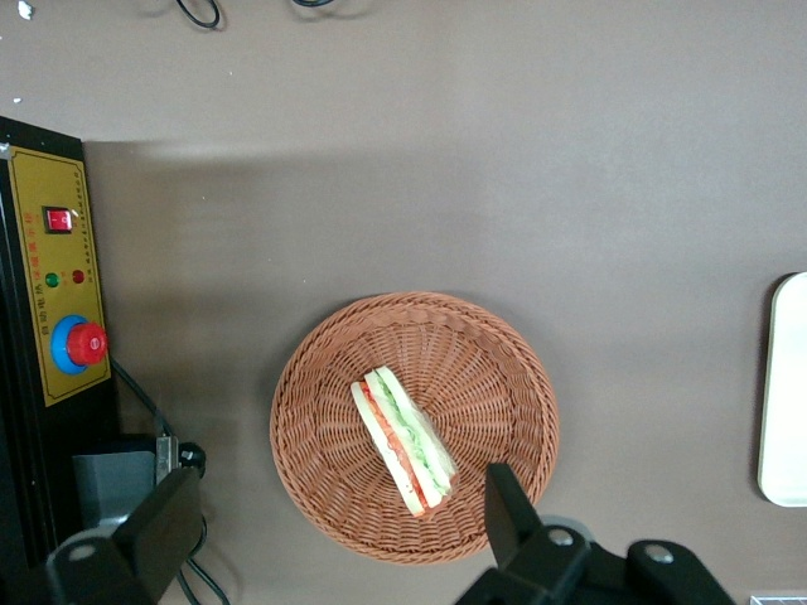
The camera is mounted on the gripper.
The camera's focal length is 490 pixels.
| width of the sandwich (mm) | 58 |
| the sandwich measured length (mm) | 150 |
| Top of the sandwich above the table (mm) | 120 |
